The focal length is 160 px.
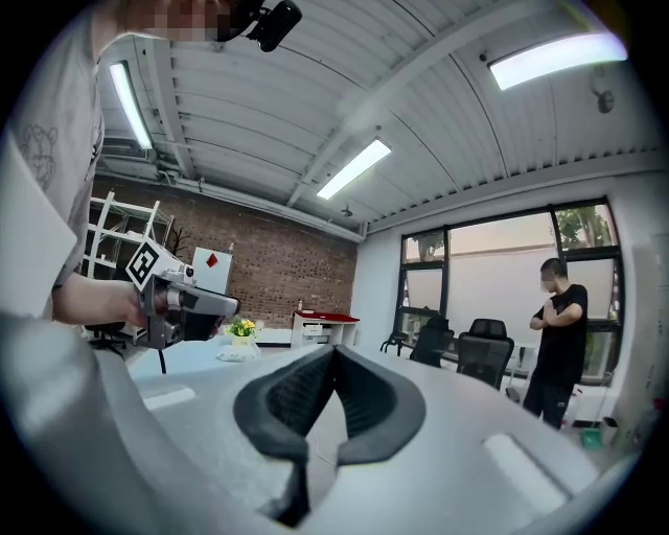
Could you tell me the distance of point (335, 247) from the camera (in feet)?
12.132

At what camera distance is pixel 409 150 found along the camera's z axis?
1523mm

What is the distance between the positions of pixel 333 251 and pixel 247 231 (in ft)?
6.268

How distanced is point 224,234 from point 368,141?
2.710 m

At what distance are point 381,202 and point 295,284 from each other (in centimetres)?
231.2

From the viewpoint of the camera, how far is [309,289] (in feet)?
10.816

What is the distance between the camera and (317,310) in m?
3.355

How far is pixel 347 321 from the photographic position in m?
2.966

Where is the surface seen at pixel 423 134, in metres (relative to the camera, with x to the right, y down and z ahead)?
(0.906, -1.403, 1.249)

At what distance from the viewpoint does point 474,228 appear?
82.34 inches

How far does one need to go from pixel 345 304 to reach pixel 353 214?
211.2 cm

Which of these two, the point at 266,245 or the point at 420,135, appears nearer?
the point at 420,135

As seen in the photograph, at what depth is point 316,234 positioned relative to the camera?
3.451 metres

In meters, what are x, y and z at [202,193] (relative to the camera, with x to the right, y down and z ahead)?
(-2.353, -1.268, 2.087)

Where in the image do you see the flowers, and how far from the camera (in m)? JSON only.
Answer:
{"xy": [244, 328], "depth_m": 0.917}

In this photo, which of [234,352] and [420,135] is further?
[420,135]

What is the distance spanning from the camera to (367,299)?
3.436 m

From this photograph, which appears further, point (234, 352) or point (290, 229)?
point (290, 229)
